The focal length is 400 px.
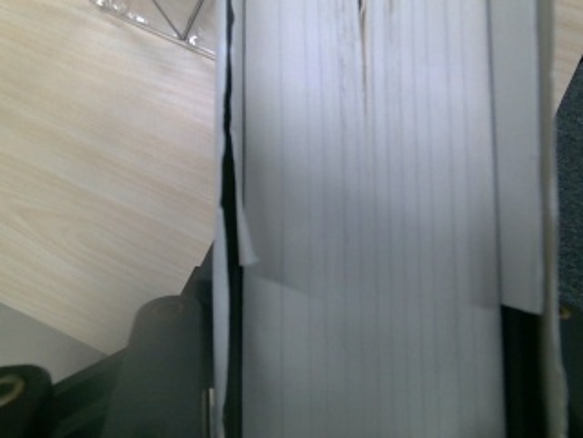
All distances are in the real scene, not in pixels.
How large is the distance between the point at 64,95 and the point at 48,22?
5.8 cm

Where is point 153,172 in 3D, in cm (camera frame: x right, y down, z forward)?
(-10.3, -3.5, 29.8)

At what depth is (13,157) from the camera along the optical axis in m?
0.308

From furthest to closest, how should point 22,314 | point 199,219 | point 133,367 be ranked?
point 22,314
point 199,219
point 133,367

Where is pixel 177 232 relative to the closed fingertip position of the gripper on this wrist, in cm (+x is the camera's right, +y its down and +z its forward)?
(-9.5, 0.4, 18.5)

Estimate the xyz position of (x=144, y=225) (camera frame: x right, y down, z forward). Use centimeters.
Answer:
(-11.0, 0.5, 29.9)

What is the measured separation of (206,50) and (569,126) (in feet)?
3.177

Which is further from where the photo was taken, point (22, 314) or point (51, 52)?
point (22, 314)

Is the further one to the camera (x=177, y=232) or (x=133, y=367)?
(x=177, y=232)

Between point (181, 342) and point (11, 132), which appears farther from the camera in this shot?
point (11, 132)

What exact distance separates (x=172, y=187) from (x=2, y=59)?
16.8 centimetres

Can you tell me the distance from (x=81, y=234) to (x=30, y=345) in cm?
16.9

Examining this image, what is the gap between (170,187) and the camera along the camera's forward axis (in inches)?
11.70

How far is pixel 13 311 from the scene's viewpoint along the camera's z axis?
40.5 cm

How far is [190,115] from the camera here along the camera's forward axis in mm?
295

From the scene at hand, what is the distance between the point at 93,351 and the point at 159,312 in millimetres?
373

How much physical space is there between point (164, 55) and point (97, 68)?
5.3 cm

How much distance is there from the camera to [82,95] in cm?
30.3

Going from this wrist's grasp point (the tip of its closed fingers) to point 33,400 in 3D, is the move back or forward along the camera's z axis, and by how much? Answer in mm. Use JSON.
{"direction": "back", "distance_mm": 57}

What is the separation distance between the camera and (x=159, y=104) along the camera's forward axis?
0.297 meters

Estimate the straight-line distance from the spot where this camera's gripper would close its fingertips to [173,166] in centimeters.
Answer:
21.4

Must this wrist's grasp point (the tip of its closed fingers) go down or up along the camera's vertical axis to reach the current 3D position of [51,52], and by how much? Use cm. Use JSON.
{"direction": "up", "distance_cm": 13.4}

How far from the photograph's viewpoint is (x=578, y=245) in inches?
36.57

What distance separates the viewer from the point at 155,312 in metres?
0.073

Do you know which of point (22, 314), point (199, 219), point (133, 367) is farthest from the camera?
point (22, 314)

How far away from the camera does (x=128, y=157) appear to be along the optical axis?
0.300 meters

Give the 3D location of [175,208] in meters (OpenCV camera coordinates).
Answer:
(-0.086, -0.007, 0.297)
